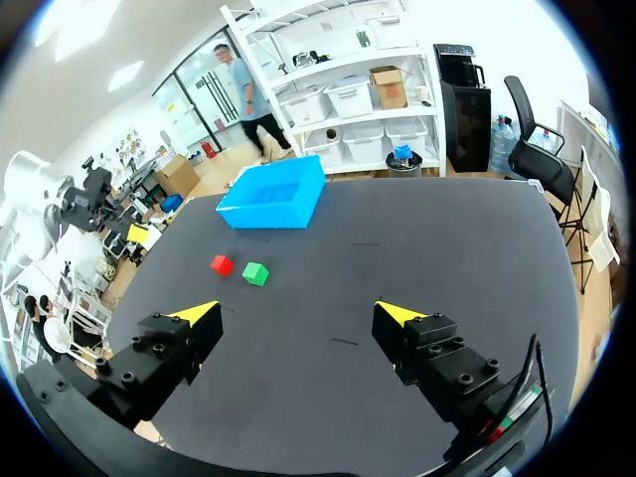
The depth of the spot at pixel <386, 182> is 41.9 centimeters.
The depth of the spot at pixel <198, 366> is 7.0 centimeters.
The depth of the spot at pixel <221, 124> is 357.9 centimeters.
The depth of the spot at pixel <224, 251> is 46.4 centimeters.
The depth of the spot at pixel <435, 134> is 123.0 centimeters.
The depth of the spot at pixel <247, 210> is 42.5 centimeters.
